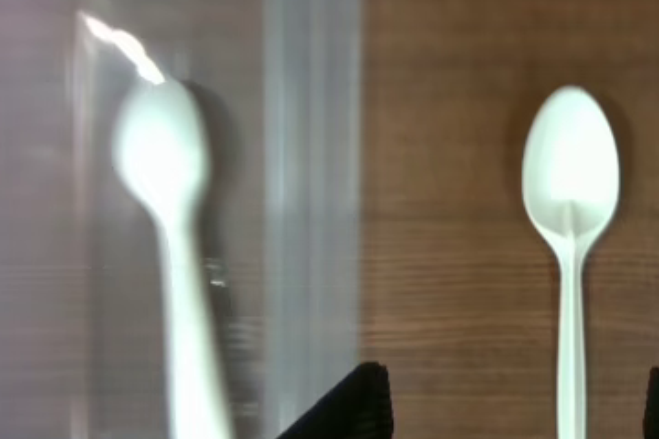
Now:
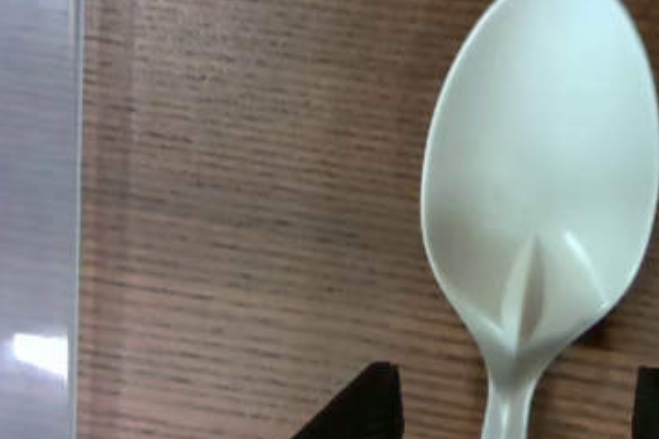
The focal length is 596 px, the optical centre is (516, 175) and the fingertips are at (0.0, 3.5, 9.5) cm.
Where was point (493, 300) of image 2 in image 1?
[559, 228]
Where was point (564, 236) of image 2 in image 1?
[583, 199]
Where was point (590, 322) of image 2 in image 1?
[600, 233]
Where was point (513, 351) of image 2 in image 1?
[572, 248]
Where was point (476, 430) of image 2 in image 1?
[557, 298]
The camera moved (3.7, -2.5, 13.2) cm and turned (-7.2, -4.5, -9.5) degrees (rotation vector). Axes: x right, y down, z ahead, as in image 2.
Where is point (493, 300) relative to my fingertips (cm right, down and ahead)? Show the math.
In image 1: (559, 228)
Lens distortion: small
Corrected for the turn = (559, 228) rotated by (7.2, 4.5, 9.5) degrees = (603, 164)
Shift in y = 164 - 300 = -136 px
Pixels from centre = 164 - 175 = -11 px
Depth = (focal length * move down - pixels from centre * move ahead) / shift = (596 * (-2.5) - (-11) * 13.2) / (-136) = (-1490 - (-145.2)) / (-136) = -1344.8 / (-136) = 9.9 cm
Right of the camera = (x - centre x) * depth / focal length = (493 - 516) * 9.9 / 596 = -0.4 cm
Down from the camera = (y - centre y) * depth / focal length = (300 - 175) * 9.9 / 596 = 2.1 cm
Offset = (right, down, depth) - fingertips = (-0.4, 2.1, 9.9) - (0.0, 3.5, 9.5) = (-0.4, -1.4, 0.4) cm
Would the fingertips close on that exact spot? maybe
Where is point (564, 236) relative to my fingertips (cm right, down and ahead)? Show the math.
In image 1: (583, 199)
Lens distortion: small
Corrected for the turn = (583, 199) rotated by (7.2, 4.5, 9.5) degrees = (632, 139)
Shift in y = 139 - 236 = -97 px
Pixels from centre = 139 - 175 = -36 px
Depth = (focal length * move down - pixels from centre * move ahead) / shift = (596 * (-2.5) - (-36) * 13.2) / (-97) = (-1490 - (-475.2)) / (-97) = -1014.8 / (-97) = 10.5 cm
Right of the camera = (x - centre x) * depth / focal length = (564 - 516) * 10.5 / 596 = 0.8 cm
Down from the camera = (y - centre y) * depth / focal length = (236 - 175) * 10.5 / 596 = 1.1 cm
Offset = (right, down, depth) - fingertips = (0.8, 1.1, 10.5) - (0.0, 3.5, 9.5) = (0.8, -2.4, 1.0) cm
Would the fingertips close on that exact spot? no
